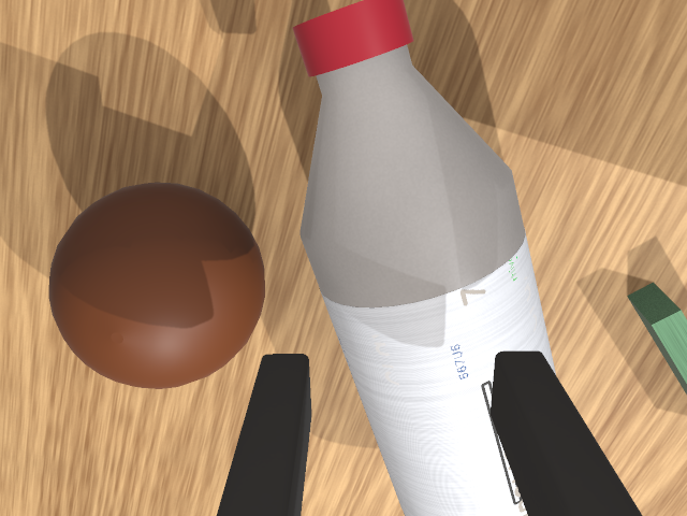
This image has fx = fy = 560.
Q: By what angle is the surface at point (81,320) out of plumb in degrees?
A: ~67°
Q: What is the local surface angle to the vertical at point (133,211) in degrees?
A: ~27°
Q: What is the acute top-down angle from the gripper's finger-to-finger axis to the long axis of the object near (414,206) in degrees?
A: ~73°
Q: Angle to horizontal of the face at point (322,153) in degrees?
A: ~59°
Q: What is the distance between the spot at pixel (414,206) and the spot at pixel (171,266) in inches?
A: ~3 in
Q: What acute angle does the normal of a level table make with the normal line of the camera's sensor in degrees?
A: ~24°
